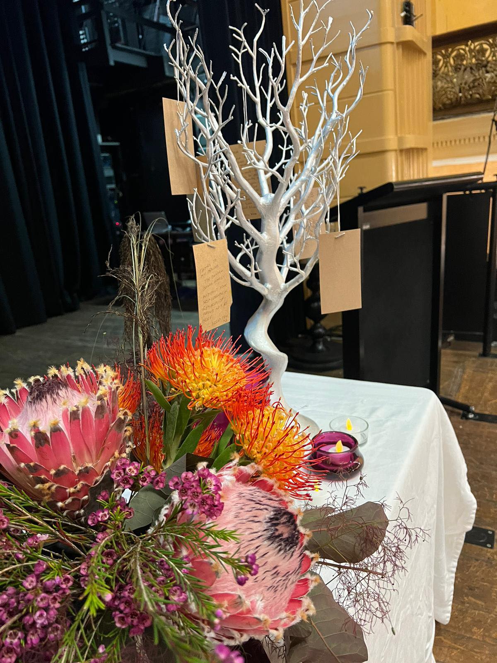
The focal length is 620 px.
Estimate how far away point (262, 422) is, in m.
0.492
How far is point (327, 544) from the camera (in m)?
0.456
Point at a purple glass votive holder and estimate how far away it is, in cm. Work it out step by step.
Position in the image: (335, 458)
Edges: (314, 437), (359, 470)
Size in the image = √((359 − 314)² + (470 − 437)²) = 56 px
Real size ≈ 7.8 cm
Distance = focal length × real size ÷ size in the image = 620 × 7.8 ÷ 56 = 86.4 cm
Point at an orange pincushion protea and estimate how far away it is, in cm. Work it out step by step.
Position in the image: (206, 370)
Edges: (149, 351), (263, 387)
Size in the image = √((263 − 149)² + (387 − 351)²) = 120 px
Real size ≈ 10.2 cm
Distance = focal length × real size ÷ size in the image = 620 × 10.2 ÷ 120 = 52.7 cm
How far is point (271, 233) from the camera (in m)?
0.938
